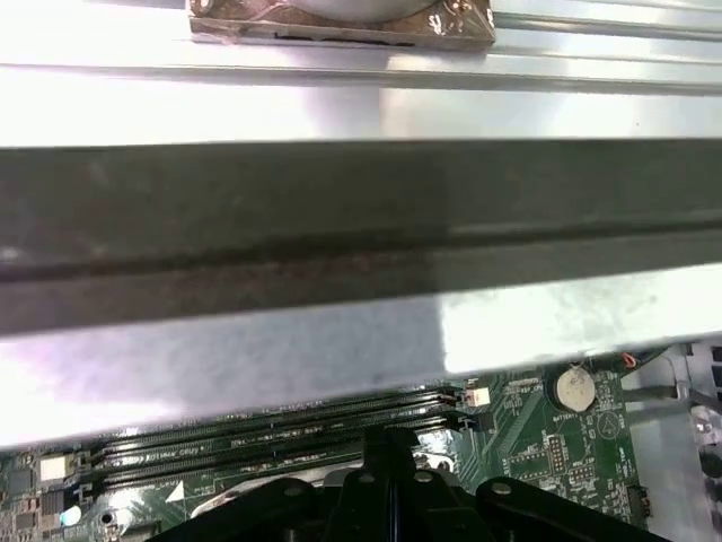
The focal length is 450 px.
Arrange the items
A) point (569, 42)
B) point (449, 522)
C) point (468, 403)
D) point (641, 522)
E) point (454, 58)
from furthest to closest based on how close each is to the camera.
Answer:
point (569, 42) > point (454, 58) > point (641, 522) > point (468, 403) > point (449, 522)

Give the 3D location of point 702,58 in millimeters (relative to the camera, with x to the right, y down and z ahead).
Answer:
(223, -141, 287)

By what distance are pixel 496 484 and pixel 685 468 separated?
0.188 metres

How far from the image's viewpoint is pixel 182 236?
1.15 inches

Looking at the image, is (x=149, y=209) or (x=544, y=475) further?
(x=544, y=475)

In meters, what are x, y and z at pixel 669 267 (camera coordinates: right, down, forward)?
(0.028, -0.001, 0.040)

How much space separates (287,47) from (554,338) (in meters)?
0.226

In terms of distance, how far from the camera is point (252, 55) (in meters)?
0.216

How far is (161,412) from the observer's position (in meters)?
0.029

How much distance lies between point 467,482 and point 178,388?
0.183 meters

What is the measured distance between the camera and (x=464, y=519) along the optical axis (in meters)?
0.086

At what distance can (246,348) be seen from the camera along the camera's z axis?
0.030 meters

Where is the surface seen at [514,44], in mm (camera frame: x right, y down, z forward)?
(90, -133, 255)

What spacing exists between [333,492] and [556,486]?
130 millimetres

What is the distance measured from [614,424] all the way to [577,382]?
3.2 cm

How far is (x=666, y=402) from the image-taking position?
232mm

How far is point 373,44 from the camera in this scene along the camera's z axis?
0.233m

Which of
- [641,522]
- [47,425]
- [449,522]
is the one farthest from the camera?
[641,522]

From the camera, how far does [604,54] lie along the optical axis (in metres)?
0.269

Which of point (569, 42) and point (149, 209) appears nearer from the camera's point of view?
point (149, 209)

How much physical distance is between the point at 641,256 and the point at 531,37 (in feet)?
0.886

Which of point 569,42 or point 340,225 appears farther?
point 569,42

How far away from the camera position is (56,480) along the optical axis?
139mm
